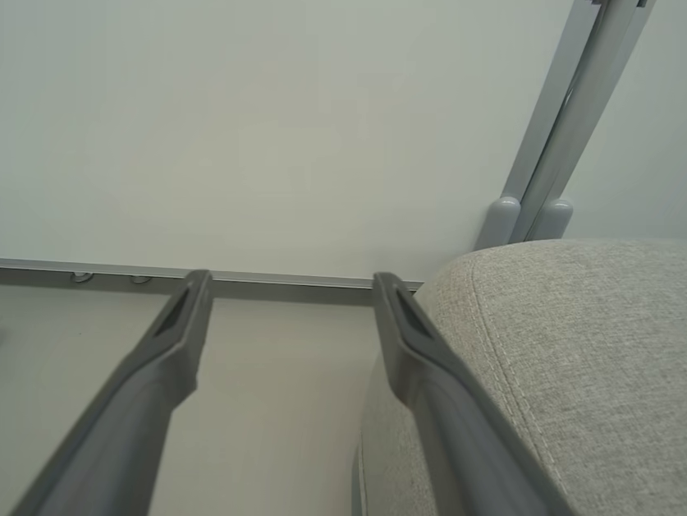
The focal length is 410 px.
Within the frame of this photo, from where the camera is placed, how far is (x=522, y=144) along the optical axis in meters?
0.520

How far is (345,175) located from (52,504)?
49.9cm

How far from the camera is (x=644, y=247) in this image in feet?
0.978

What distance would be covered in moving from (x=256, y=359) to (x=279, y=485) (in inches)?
6.95

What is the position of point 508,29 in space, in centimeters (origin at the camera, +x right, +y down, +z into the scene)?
(16.9, -23.6, 43.8)

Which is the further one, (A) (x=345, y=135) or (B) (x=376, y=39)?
(A) (x=345, y=135)

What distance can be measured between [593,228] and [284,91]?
0.458 m

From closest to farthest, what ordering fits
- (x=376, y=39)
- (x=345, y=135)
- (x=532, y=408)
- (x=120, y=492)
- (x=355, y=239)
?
(x=120, y=492), (x=532, y=408), (x=376, y=39), (x=345, y=135), (x=355, y=239)

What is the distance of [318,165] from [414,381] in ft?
1.485

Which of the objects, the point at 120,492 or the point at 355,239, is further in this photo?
the point at 355,239

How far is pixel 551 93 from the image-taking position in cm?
48.5

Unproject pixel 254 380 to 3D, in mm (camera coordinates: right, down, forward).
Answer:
(-124, 173, 558)

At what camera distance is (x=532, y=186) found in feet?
1.832

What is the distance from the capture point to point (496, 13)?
428mm

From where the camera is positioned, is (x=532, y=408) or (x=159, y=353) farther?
(x=532, y=408)

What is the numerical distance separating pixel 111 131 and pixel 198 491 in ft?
1.457

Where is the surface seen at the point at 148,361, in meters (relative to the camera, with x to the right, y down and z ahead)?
(-0.039, 0.021, 0.076)

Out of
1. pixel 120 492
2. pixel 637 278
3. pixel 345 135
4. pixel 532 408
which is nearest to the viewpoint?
pixel 120 492

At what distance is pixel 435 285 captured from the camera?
1.038 ft

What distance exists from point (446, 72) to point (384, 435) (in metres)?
0.376

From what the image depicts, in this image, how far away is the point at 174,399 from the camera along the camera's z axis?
0.080 m

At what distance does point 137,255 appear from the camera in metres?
0.581

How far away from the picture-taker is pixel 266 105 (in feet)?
1.510
